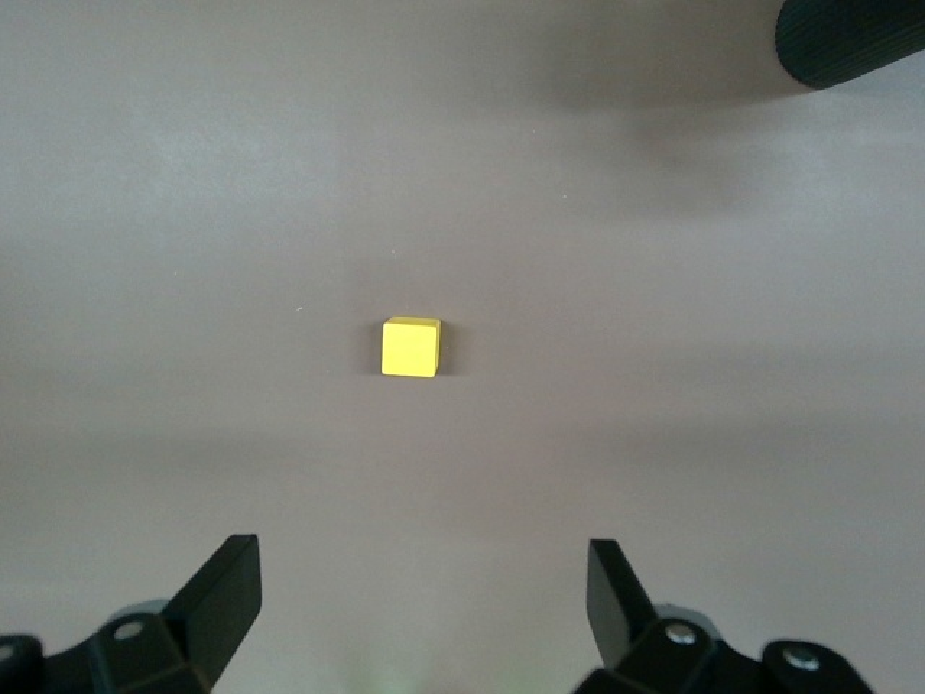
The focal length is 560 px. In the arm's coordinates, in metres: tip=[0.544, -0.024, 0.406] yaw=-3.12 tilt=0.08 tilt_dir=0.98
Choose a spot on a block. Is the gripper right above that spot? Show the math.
Block: at (408, 350)
Spot straight below the gripper: (468, 336)
Gap right in the picture ≈ -0.054 m
Gap up in the picture ≈ -0.004 m
Picture right, in the arm's axes = (cos(yaw), sin(yaw)) = (cos(-3.12), sin(-3.12)) = (-1.000, -0.022)
Picture up, in the arm's axes = (-sin(yaw), cos(yaw)) = (0.022, -1.000)
Move = gap right × picture right + gap up × picture up = -0.054 × (-1.000, -0.022) + (-0.004) × (0.022, -1.000) = (0.054, 0.005) m
Target = tip + move = (0.544, -0.024) + (0.054, 0.005) = (0.598, -0.019) m
Distance to move = √(0.054² + 0.005²) = 0.054 m
Lined up (within 0.02 m)? 0.054 ≥ 0.02, so no
